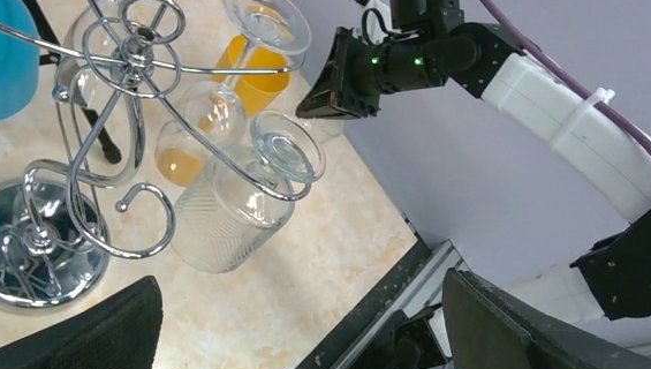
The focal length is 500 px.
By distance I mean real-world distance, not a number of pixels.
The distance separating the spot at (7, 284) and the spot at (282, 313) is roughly 324 millimeters.
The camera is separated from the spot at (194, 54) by 760 millimeters.
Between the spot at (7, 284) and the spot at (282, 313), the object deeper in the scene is the spot at (282, 313).
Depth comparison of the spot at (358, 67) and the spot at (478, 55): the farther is the spot at (358, 67).
